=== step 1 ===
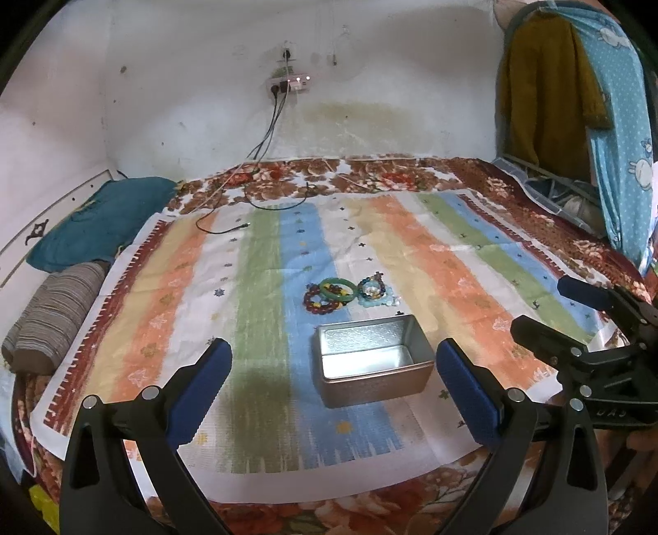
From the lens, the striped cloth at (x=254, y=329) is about 0.403m away.
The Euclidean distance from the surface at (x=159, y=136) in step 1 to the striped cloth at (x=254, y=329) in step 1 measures 1.088m.
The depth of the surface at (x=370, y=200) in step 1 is 0.865m.
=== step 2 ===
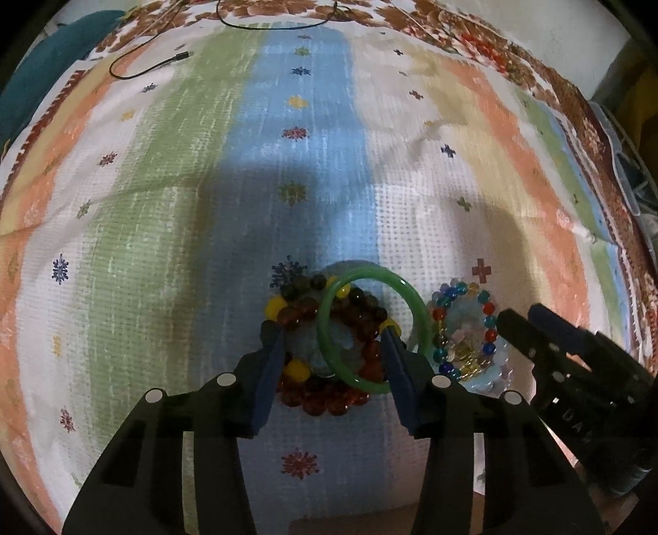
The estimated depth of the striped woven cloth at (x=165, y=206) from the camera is 0.144m.
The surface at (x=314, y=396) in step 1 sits 0.307m from the camera.
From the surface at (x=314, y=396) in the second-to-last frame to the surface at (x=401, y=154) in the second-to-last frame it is 1.157m.
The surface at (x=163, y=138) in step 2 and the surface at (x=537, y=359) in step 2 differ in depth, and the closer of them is the surface at (x=537, y=359) in step 2.
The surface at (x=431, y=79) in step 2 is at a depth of 0.259m.
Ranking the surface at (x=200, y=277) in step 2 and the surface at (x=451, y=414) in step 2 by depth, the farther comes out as the surface at (x=200, y=277) in step 2.
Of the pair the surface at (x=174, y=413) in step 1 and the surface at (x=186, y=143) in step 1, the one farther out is the surface at (x=186, y=143) in step 1.
